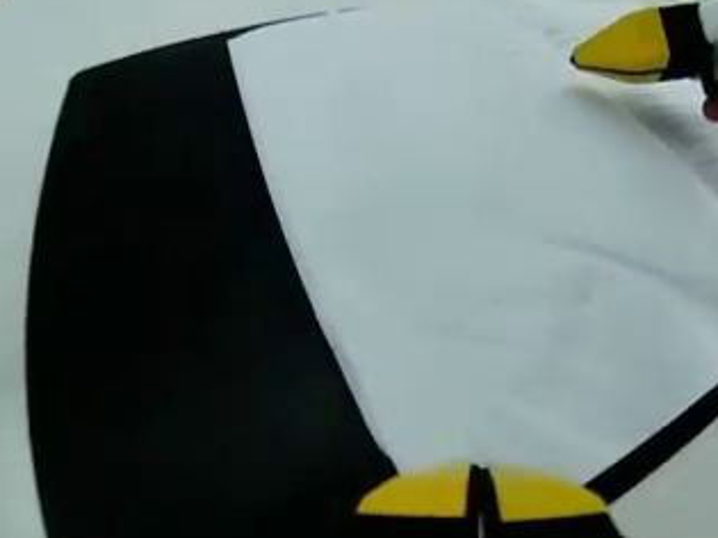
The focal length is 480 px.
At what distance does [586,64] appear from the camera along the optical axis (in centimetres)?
20.1

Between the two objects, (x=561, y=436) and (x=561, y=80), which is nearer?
(x=561, y=436)

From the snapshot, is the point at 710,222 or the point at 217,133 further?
the point at 217,133

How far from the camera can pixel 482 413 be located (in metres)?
0.131

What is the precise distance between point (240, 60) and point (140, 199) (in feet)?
0.381

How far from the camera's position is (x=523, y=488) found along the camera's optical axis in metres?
0.089

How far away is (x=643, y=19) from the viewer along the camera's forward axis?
16.9 centimetres

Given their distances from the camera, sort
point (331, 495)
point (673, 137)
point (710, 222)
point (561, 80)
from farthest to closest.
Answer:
point (561, 80) > point (673, 137) > point (710, 222) > point (331, 495)

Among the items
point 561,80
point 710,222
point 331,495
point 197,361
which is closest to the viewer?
point 331,495

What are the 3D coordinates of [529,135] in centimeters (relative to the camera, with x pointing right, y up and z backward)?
(7.8, 6.3, -20.8)

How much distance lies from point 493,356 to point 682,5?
0.589 ft

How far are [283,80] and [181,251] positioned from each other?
11.9 cm

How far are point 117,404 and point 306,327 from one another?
2.71 inches

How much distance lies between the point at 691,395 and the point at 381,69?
21.7 cm

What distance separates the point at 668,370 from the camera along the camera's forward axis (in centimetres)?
13.2

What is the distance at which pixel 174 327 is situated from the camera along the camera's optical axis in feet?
0.503

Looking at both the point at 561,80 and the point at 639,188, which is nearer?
the point at 639,188

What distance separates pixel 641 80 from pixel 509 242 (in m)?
0.123

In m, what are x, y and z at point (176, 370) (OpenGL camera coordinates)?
(-0.059, -0.032, -0.144)

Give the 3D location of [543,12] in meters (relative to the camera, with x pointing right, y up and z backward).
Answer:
(0.131, 0.196, -0.307)

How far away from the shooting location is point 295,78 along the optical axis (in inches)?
9.56

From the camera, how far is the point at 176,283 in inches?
6.46

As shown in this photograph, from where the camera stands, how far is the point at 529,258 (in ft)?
0.536
